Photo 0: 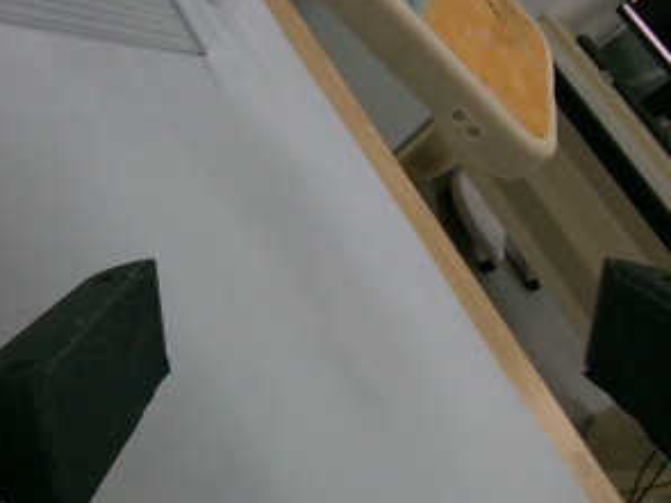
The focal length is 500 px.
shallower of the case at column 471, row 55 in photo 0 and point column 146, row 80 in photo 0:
The case at column 471, row 55 in photo 0.
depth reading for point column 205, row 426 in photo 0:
22 cm.
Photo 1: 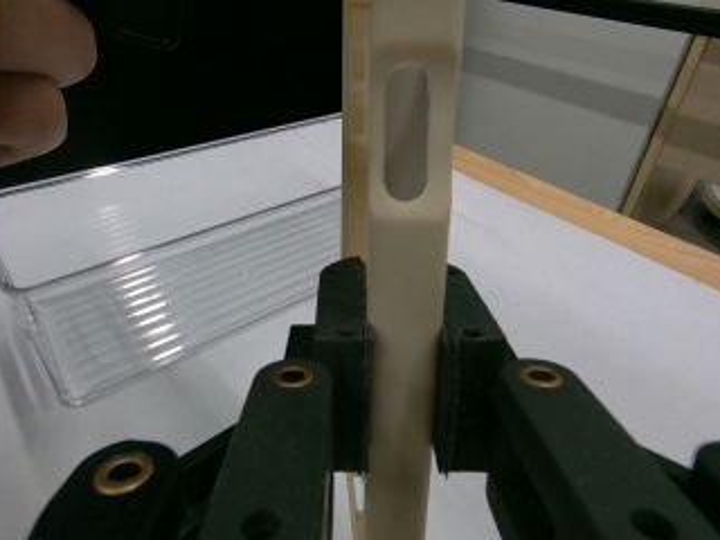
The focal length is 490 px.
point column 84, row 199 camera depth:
39 cm.
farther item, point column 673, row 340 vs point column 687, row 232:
Point column 687, row 232.
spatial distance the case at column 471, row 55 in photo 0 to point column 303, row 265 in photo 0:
23 cm.
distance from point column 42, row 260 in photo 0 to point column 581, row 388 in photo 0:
214 cm.
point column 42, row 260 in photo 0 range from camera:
21 cm.
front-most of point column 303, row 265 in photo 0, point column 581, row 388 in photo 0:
Point column 303, row 265 in photo 0.
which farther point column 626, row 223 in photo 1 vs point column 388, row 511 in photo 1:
Point column 626, row 223 in photo 1.
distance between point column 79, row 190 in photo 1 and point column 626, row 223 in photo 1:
49 cm.
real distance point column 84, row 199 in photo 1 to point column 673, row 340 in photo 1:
44 cm.
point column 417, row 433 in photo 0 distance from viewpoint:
31 cm.
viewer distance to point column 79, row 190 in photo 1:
41 cm.
